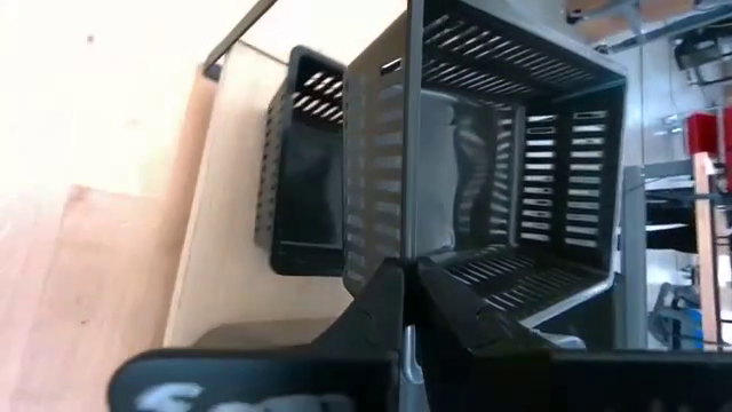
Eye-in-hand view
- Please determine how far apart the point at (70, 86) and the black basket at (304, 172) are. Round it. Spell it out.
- Thirteen centimetres
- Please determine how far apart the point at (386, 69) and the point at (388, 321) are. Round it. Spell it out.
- Nine centimetres
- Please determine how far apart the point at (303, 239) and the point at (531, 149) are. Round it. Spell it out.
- Sixteen centimetres
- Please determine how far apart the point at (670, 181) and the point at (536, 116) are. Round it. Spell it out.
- Two hundred eighty-seven centimetres
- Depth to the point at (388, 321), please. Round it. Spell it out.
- Seven centimetres
